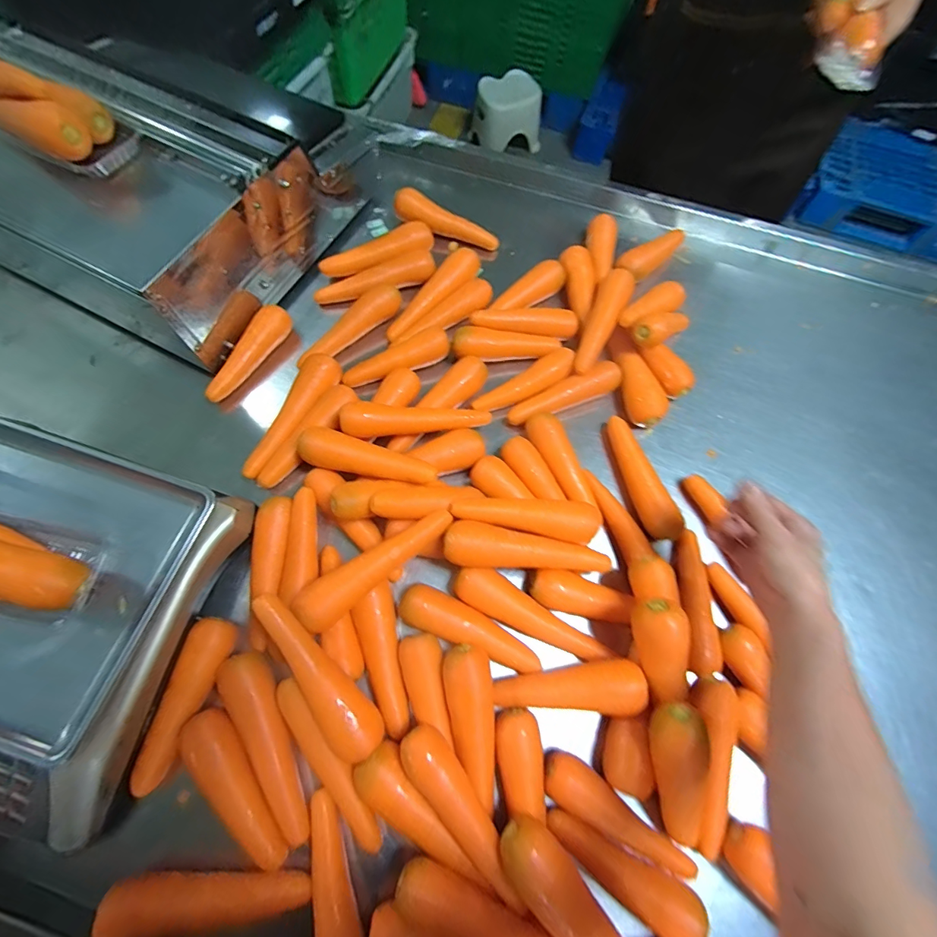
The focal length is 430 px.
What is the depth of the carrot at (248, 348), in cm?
59.9
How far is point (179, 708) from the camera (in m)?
0.421
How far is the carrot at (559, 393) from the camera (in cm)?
59.8
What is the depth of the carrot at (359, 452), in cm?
52.6
